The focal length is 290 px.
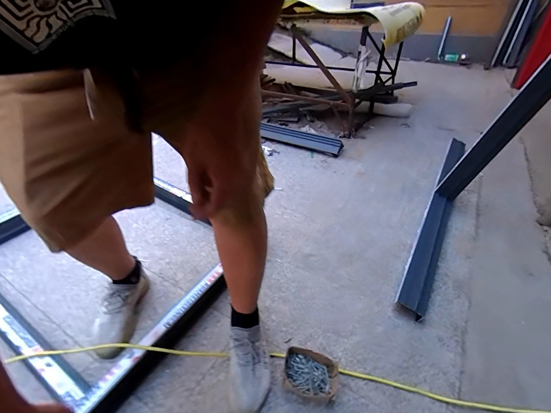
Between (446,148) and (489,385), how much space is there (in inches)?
53.44

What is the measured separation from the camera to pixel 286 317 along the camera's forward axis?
90.7cm

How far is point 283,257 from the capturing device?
1.118m

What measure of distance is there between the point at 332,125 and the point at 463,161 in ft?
3.201

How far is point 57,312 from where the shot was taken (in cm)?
93.9

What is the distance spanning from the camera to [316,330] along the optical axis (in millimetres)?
878

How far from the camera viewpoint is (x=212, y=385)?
0.757 metres

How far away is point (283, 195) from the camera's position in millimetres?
1436

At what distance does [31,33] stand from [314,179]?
1464 millimetres

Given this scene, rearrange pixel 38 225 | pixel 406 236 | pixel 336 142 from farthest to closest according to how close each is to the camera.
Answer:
pixel 336 142
pixel 406 236
pixel 38 225

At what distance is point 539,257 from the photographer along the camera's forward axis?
40.59 inches

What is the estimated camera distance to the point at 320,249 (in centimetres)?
115.6

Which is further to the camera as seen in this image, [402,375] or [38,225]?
[402,375]

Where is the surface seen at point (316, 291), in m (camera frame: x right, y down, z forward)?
(0.143, 0.295, 0.989)

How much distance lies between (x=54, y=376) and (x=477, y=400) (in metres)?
1.039

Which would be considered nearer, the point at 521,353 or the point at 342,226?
the point at 521,353

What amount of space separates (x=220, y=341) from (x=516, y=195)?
58.79 inches

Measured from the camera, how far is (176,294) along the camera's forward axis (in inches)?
38.97

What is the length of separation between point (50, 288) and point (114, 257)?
0.450 metres

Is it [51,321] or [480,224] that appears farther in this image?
[480,224]

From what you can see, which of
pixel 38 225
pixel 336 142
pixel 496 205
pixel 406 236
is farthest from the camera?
pixel 336 142

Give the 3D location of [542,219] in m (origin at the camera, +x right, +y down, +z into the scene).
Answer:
(1.086, 0.053, 1.166)

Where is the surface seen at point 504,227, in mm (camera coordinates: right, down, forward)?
(998, 90, 1246)
